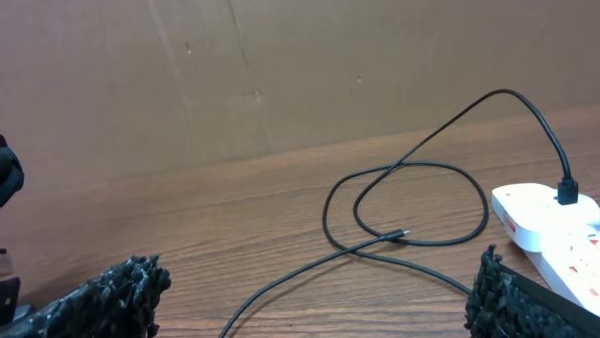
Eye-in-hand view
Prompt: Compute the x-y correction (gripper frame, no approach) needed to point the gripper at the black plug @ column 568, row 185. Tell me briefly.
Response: Go 0.209 m right and 0.065 m down.

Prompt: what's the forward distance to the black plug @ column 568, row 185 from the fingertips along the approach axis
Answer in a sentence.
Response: Ignoring sideways offset, the black plug @ column 568, row 185 is ahead of the fingertips along the approach axis by 0.167 m.

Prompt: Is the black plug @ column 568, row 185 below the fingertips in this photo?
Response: No.

